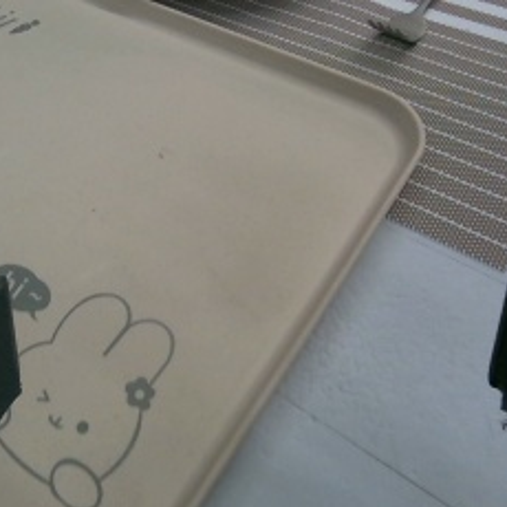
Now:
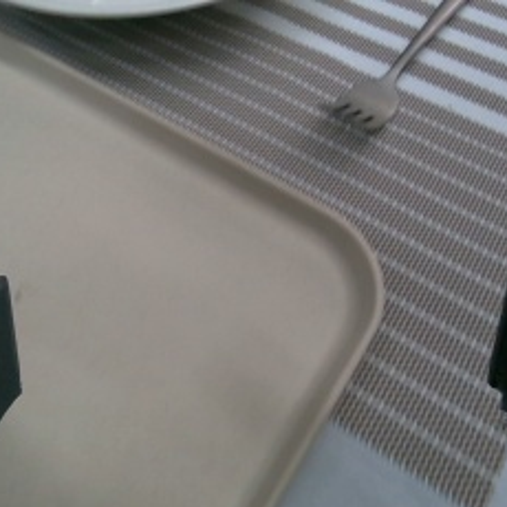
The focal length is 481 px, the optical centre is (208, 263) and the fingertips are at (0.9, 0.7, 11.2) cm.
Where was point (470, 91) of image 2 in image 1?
[482, 18]
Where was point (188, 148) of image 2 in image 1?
[272, 61]
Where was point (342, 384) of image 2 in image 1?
[392, 199]
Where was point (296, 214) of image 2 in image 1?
[356, 96]
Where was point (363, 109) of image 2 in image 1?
[399, 32]
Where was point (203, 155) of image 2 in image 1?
[279, 60]
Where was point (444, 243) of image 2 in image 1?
[467, 114]
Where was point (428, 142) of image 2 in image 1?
[451, 52]
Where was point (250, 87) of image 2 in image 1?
[311, 24]
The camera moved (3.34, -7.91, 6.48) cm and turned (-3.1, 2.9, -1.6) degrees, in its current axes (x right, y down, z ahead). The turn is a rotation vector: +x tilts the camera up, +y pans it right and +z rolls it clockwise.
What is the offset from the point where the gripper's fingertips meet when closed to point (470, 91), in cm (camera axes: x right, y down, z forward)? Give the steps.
Match in image 1: (482, 18)
Lens distortion: small
Without the rotation = (482, 18) rotated by (3.1, -2.9, 1.6) degrees = (465, -1)
Shift in y = -1 - 91 = -92 px
Pixels from centre = -1 - 263 = -264 px
Depth = (focal length * move down - pixels from centre * move ahead) / shift = (481 * (-7.91) - (-264) * 6.48) / (-92) = (-3804.71 - (-1710.72)) / (-92) = -2093.99 / (-92) = 22.8 cm
Right of the camera: about 12.6 cm
Down from the camera: about -8.2 cm
From the fingertips = (right, down, depth) - fingertips = (12.6, -8.2, 22.8) - (0.9, 0.7, 11.2) = (11.7, -8.9, 11.6) cm
Between the fingers? no
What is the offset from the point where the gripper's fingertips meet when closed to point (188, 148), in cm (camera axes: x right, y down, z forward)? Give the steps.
Match in image 1: (272, 61)
Lens distortion: small
Without the rotation = (272, 61) rotated by (3.1, -2.9, 1.6) degrees = (255, 33)
Shift in y = 33 - 148 = -115 px
Pixels from centre = 33 - 263 = -230 px
Depth = (focal length * move down - pixels from centre * move ahead) / shift = (481 * (-7.91) - (-230) * 6.48) / (-115) = (-3804.71 - (-1490.4)) / (-115) = -2314.31 / (-115) = 20.1 cm
Right of the camera = (x - centre x) * depth / focal length = (188 - 208) * 20.1 / 481 = -0.8 cm
Down from the camera = (y - centre y) * depth / focal length = (148 - 263) * 20.1 / 481 = -4.8 cm
From the fingertips = (right, down, depth) - fingertips = (-0.8, -4.8, 20.1) - (0.9, 0.7, 11.2) = (-1.7, -5.5, 8.9) cm
Between the fingers? no
